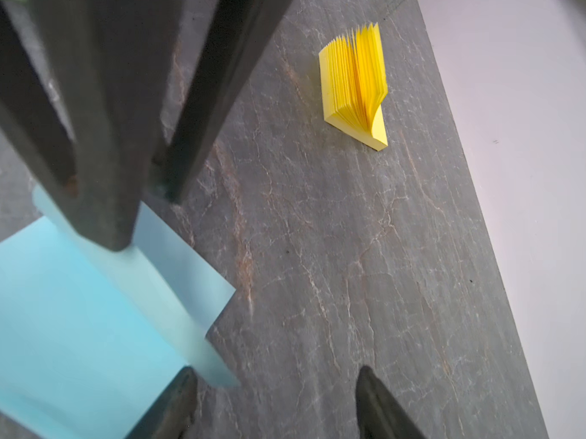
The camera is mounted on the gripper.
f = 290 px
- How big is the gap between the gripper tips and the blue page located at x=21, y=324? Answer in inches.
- 4 inches
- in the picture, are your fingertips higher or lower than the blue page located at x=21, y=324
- lower
